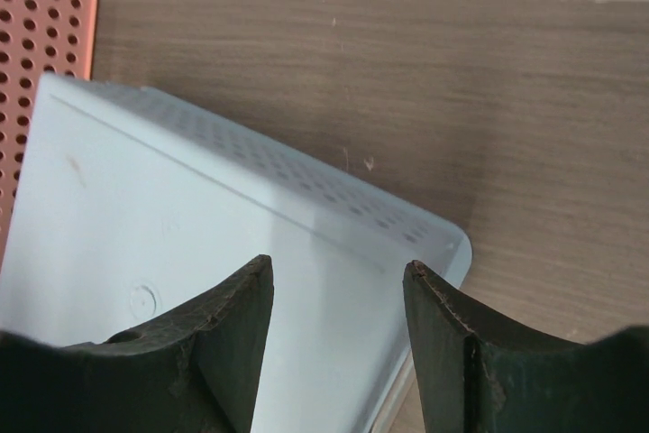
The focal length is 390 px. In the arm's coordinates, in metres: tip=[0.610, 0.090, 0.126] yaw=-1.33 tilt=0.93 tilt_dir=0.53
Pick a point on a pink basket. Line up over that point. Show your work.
Pink basket: at (30, 35)
Going straight down, the gripper lands at: (359, 261)
Gap right in the picture ≈ -0.279 m
Gap up in the picture ≈ 0.164 m
Picture right, in the arm's axes = (cos(yaw), sin(yaw)) = (cos(-1.33), sin(-1.33)) = (0.238, -0.971)
Picture up, in the arm's axes = (-sin(yaw), cos(yaw)) = (0.971, 0.238)
Move = gap right × picture right + gap up × picture up = -0.279 × (0.238, -0.971) + 0.164 × (0.971, 0.238) = (0.093, 0.310) m
Target = tip + move = (0.610, 0.090) + (0.093, 0.310) = (0.703, 0.400) m
Distance to move = √(0.093² + 0.310²) = 0.324 m
Lined up to begin with (within 0.02 m)? 0.324 ≥ 0.02, so no
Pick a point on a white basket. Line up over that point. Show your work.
White basket: at (165, 194)
Going straight down, the gripper lands at: (359, 261)
Gap right in the picture ≈ -0.109 m
Gap up in the picture ≈ 0.033 m
Picture right, in the arm's axes = (cos(yaw), sin(yaw)) = (cos(-1.33), sin(-1.33)) = (0.238, -0.971)
Picture up, in the arm's axes = (-sin(yaw), cos(yaw)) = (0.971, 0.238)
Move = gap right × picture right + gap up × picture up = -0.109 × (0.238, -0.971) + 0.033 × (0.971, 0.238) = (0.006, 0.114) m
Target = tip + move = (0.610, 0.090) + (0.006, 0.114) = (0.616, 0.204) m
Distance to move = √(0.006² + 0.114²) = 0.114 m
Lined up to begin with (within 0.02 m)? 0.114 ≥ 0.02, so no
